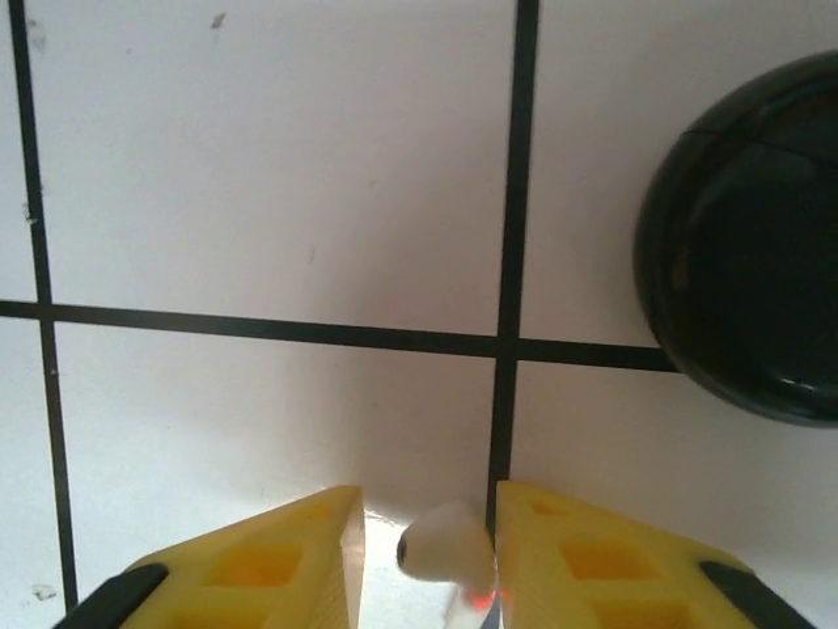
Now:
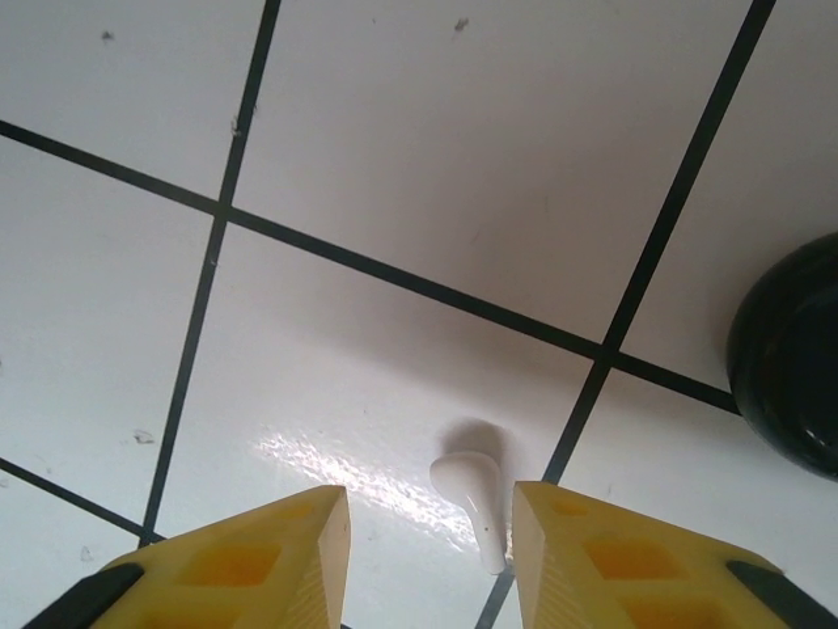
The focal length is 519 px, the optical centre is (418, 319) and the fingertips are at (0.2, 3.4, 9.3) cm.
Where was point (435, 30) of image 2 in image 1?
[193, 36]
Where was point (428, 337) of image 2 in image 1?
[298, 386]
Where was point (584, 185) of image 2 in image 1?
[411, 154]
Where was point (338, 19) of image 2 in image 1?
[93, 59]
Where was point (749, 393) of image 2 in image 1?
[673, 335]
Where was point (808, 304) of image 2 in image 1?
[702, 208]
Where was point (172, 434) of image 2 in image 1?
[71, 578]
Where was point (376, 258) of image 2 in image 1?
[216, 313]
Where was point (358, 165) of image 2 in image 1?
[166, 215]
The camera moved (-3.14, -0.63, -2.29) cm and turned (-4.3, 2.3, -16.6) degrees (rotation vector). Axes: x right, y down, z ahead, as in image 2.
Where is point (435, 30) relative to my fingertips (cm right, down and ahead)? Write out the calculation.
Match in image 1: (193, 36)
Lens distortion: small
Without the rotation = (193, 36) rotated by (4.3, -2.3, 16.6) degrees = (259, -82)
Parallax in x = 259 − 435 = -176 px
Pixels from centre = 259 − 418 = -159 px
Depth = (focal length × move right − pixels from centre × move ahead) ÷ parallax = (519 × (-3.14) − (-159) × (-2.29)) ÷ (-176) = (-1629.66 − 364.11) ÷ (-176) = -1993.77 ÷ (-176) = 11.3 cm
Right of the camera = (x − centre x) × depth ÷ focal length = (435 − 418) × 11.3 ÷ 519 = 0.4 cm
Down from the camera = (y − centre y) × depth ÷ focal length = (30 − 319) × 11.3 ÷ 519 = -6.3 cm
From the fingertips = (right, down, depth) − fingertips = (0.4, -6.3, 11.3) − (0.2, 3.4, 9.3) = (0.2, -9.7, 2.0) cm
Between the fingers? no
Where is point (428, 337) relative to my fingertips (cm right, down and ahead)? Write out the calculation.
Match in image 1: (298, 386)
Lens distortion: small
Without the rotation = (298, 386) rotated by (4.3, -2.3, 16.6) degrees = (268, 308)
Parallax in x = 268 − 428 = -160 px
Pixels from centre = 268 − 418 = -150 px
Depth = (focal length × move right − pixels from centre × move ahead) ÷ parallax = (519 × (-3.14) − (-150) × (-2.29)) ÷ (-160) = (-1629.66 − 343.5) ÷ (-160) = -1973.16 ÷ (-160) = 12.3 cm
Right of the camera = (x − centre x) × depth ÷ focal length = (428 − 418) × 12.3 ÷ 519 = 0.2 cm
Down from the camera = (y − centre y) × depth ÷ focal length = (337 − 319) × 12.3 ÷ 519 = 0.4 cm
From the fingertips = (right, down, depth) − fingertips = (0.2, 0.4, 12.3) − (0.2, 3.4, 9.3) = (0.0, -3.0, 3.0) cm
Between the fingers? no
